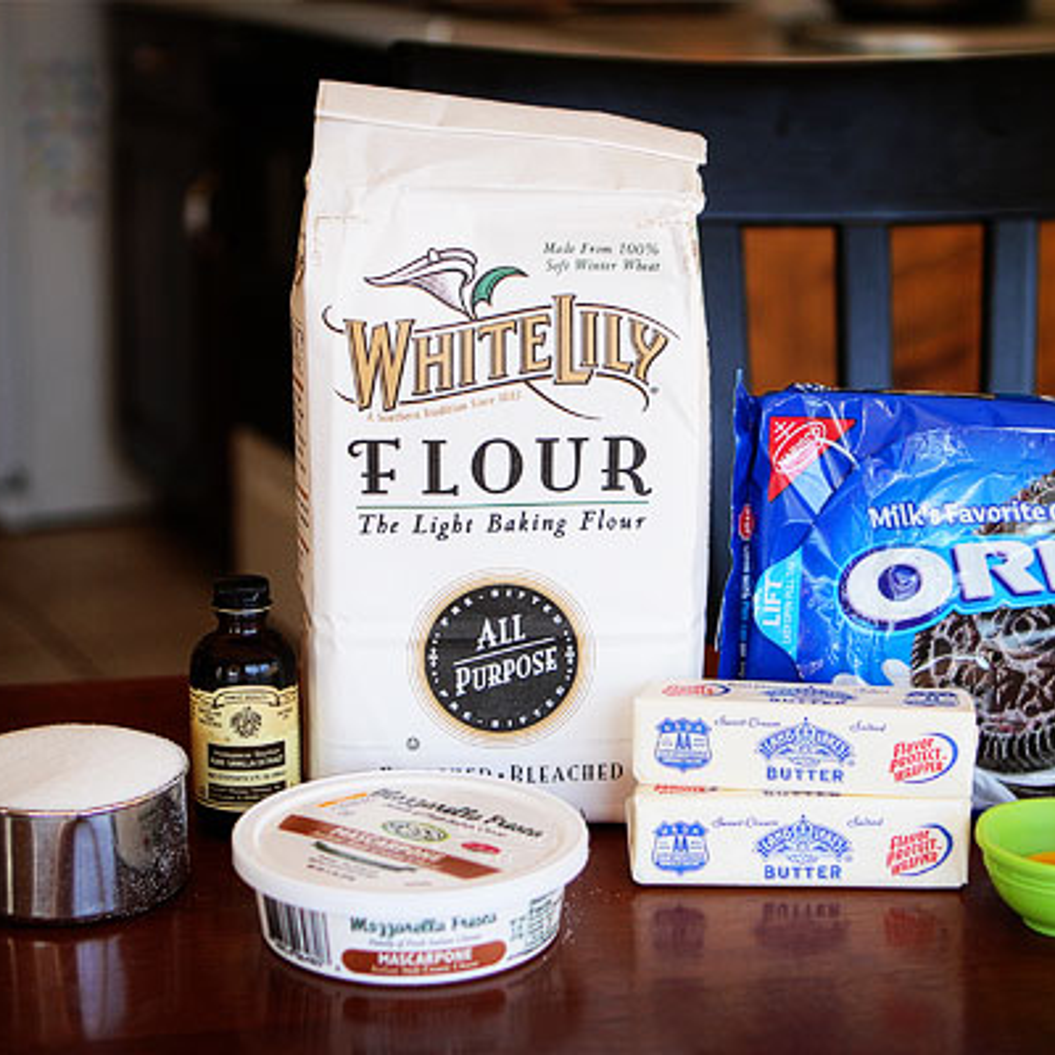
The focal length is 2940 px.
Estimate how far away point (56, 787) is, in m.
0.995
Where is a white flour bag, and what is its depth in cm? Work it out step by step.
Position in the image: (499, 436)
Opposite edges: (494, 104), (499, 774)
Apparent size = √((499 - 494)² + (774 - 104)²) = 670 px
Real size ≈ 24.5 cm
Depth = focal length · real size / apparent size = 2940 · 24.5 / 670 = 107.5 cm
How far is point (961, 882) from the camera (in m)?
1.042
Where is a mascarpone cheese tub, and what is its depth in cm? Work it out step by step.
Position in the image: (410, 874)
Opposite edges: (241, 876), (584, 866)
Apparent size = √((584 - 241)² + (876 - 866)²) = 343 px
Real size ≈ 11.5 cm
Depth = focal length · real size / apparent size = 2940 · 11.5 / 343 = 98.6 cm
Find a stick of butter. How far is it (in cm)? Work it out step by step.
Position in the image: (795, 840)
Opposite edges: (629, 834), (969, 842)
Apparent size = √((969 - 629)² + (842 - 834)²) = 340 px
Real size ≈ 12.0 cm
Depth = focal length · real size / apparent size = 2940 · 12.0 / 340 = 103.8 cm
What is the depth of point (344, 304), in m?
1.061
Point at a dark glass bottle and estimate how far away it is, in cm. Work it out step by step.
Position in the image: (241, 708)
Opposite edges: (225, 832), (249, 576)
Apparent size = √((249 - 225)² + (832 - 576)²) = 257 px
Real size ≈ 9.3 cm
Depth = focal length · real size / apparent size = 2940 · 9.3 / 257 = 106.4 cm
